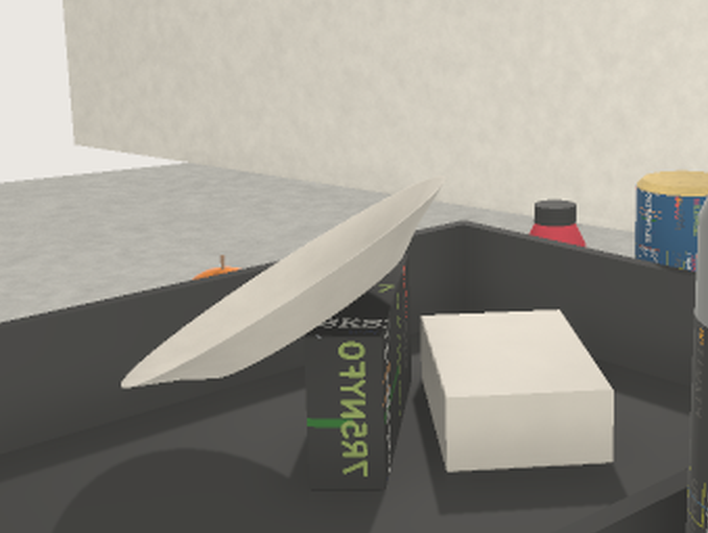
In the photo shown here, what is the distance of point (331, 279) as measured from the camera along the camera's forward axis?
60.8cm

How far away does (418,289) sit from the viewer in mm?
928

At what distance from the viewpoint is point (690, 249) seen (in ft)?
2.717

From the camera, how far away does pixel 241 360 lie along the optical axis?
0.644 meters

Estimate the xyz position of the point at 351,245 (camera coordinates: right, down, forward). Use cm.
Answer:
(-0.1, -1.2, 76.5)

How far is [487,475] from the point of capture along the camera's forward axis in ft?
2.262

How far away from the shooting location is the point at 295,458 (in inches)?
28.42

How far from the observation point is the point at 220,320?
768 millimetres

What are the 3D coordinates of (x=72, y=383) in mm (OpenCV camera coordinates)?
(-162, 67, 765)

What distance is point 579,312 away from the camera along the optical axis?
2.854 ft

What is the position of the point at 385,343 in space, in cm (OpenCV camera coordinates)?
(1.6, 4.0, 67.1)

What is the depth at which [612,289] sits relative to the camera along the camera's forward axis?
84.3 centimetres
